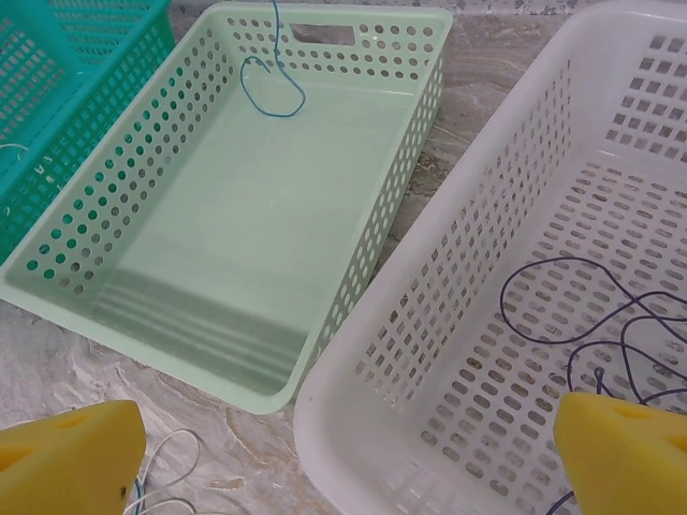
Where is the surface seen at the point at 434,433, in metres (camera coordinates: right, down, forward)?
(0.057, 0.112, 0.265)

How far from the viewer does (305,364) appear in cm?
22.4

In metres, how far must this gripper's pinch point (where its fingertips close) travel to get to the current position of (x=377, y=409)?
0.151

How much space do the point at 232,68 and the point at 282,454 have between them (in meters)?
0.398

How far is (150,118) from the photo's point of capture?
1.266ft

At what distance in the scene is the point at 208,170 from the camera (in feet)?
1.394

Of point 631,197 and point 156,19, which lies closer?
point 631,197

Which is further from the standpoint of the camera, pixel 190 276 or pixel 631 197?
pixel 190 276

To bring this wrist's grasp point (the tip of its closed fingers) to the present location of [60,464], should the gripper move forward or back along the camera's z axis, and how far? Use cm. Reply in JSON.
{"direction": "back", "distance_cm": 2.5}

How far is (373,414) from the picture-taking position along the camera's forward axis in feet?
0.754

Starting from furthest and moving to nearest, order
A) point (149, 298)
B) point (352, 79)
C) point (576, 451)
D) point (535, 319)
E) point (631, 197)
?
point (352, 79) > point (149, 298) > point (631, 197) > point (535, 319) > point (576, 451)

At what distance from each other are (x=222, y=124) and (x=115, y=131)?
12.0 centimetres

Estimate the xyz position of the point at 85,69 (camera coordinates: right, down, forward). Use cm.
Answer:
(-34.8, -25.3, 55.5)

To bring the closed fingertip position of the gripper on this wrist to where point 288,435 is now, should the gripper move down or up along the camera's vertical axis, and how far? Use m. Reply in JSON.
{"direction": "down", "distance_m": 0.087}

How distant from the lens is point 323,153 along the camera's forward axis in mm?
402

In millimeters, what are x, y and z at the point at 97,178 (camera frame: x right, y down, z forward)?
(-213, -68, 357)

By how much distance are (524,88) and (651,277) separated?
0.155 metres

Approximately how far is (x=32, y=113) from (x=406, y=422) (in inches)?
23.08

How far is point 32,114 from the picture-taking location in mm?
529

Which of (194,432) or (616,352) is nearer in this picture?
(616,352)

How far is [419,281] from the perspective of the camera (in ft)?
0.738

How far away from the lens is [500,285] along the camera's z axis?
29.9 cm

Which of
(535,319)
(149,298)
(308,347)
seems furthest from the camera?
(149,298)

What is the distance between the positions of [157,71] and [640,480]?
44.3cm

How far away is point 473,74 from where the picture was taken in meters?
0.417

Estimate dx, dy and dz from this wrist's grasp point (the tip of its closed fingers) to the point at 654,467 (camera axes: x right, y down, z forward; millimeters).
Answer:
(48, -2, -28)

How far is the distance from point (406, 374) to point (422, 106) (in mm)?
202
